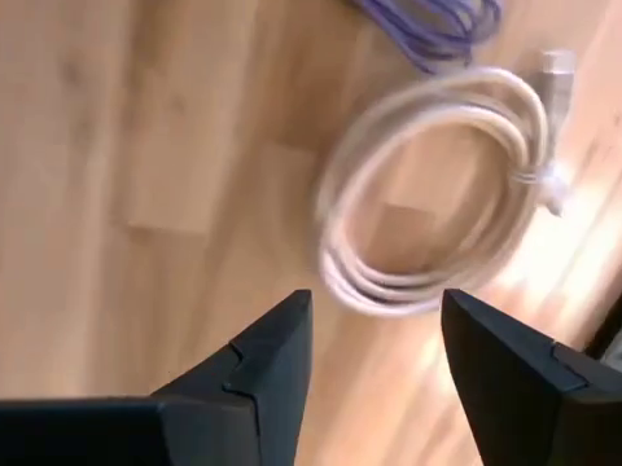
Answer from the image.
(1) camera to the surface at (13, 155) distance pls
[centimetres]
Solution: 16.4 cm
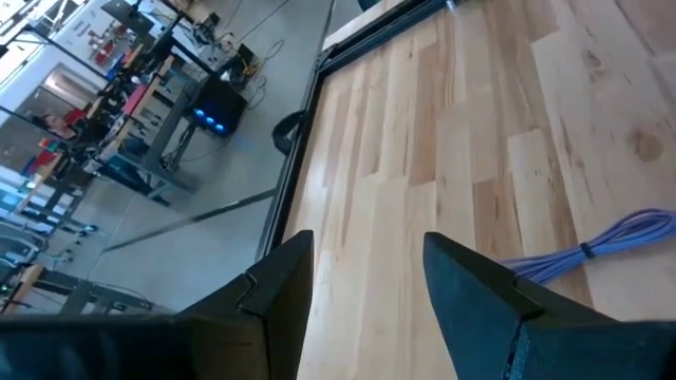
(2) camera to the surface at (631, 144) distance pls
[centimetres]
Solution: 31.3 cm
